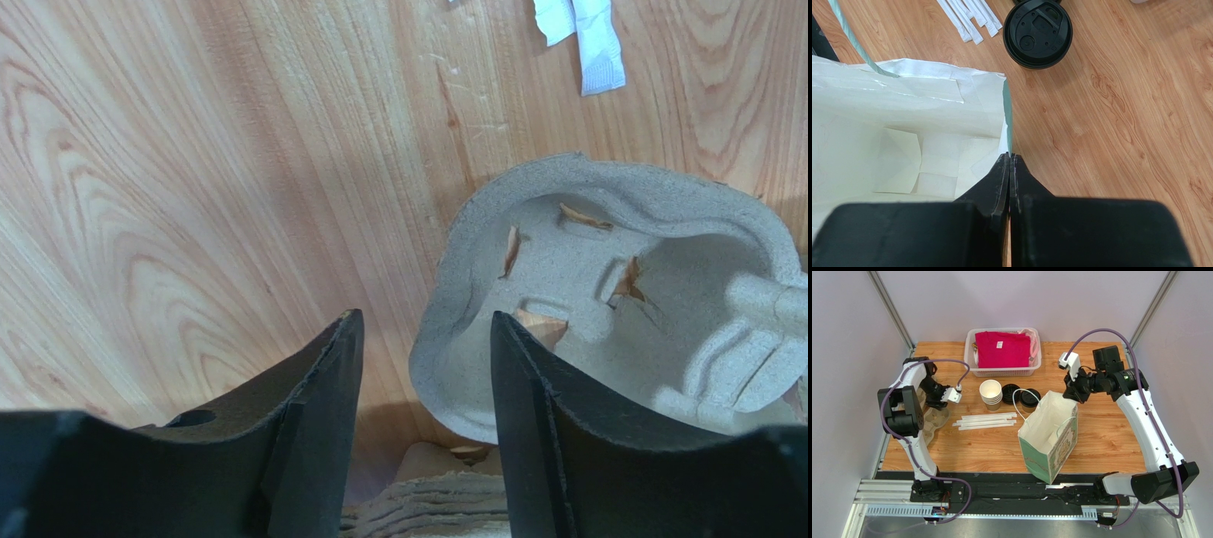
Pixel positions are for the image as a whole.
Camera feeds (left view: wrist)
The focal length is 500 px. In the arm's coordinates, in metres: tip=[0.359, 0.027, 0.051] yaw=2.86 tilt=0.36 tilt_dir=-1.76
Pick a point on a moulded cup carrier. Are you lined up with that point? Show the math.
Moulded cup carrier: at (651, 282)
Going straight down, the gripper lands at: (429, 328)
Error right in the image ≈ 0.078 m
Error up in the image ≈ -0.004 m
Image right, in the arm's axes = (cos(yaw), sin(yaw)) = (cos(2.86), sin(2.86)) = (-0.961, 0.278)
Image up, in the arm's axes = (-sin(yaw), cos(yaw)) = (-0.278, -0.961)
Move = error right × image right + error up × image up = 0.078 × (-0.961, 0.278) + (-0.004) × (-0.278, -0.961) = (-0.074, 0.026) m
New position = tip + move = (0.359, 0.027) + (-0.074, 0.026) = (0.285, 0.053) m
Length of the move = √((-0.074)² + 0.026²) = 0.078 m
Lined up (within 0.02 m)? 0.078 ≥ 0.02, so no
